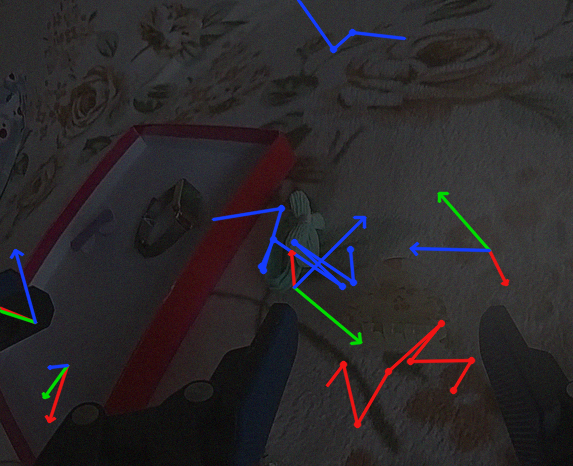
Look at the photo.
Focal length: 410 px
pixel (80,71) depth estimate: 569 millimeters.
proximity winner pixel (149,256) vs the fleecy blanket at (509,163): The fleecy blanket at (509,163).
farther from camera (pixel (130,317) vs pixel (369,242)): Pixel (130,317).
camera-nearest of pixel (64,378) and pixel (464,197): Pixel (464,197).
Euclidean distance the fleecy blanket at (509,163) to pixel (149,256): 247 millimeters.
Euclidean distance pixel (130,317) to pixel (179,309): 64 millimeters.
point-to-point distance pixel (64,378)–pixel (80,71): 503 millimeters.
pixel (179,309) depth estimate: 224 millimeters.
